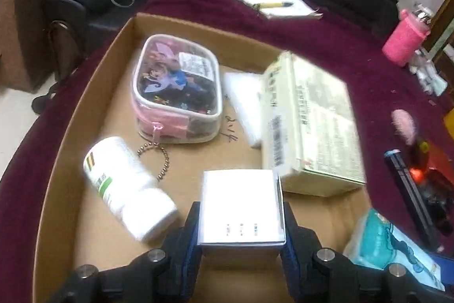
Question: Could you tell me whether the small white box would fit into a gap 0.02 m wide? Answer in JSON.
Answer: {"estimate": false}

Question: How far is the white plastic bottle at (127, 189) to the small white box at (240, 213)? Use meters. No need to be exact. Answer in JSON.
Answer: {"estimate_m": 0.06}

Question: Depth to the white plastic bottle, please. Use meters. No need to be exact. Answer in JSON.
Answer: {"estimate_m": 0.11}

